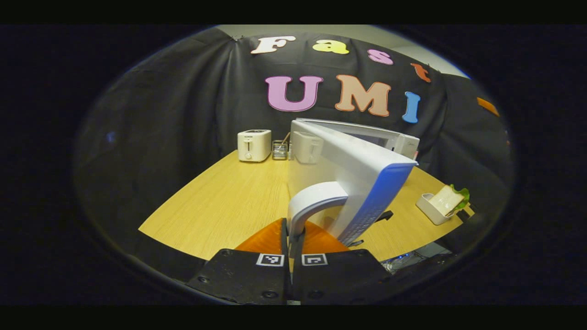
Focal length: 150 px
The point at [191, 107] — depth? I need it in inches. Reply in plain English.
Estimated at 22.7 inches.

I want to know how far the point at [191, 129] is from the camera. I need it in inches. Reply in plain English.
It's roughly 24.7 inches from the lens.

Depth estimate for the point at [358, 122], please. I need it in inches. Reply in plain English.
Its depth is about 31.1 inches.

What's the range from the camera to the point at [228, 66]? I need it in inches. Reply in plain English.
I'd estimate 23.7 inches.

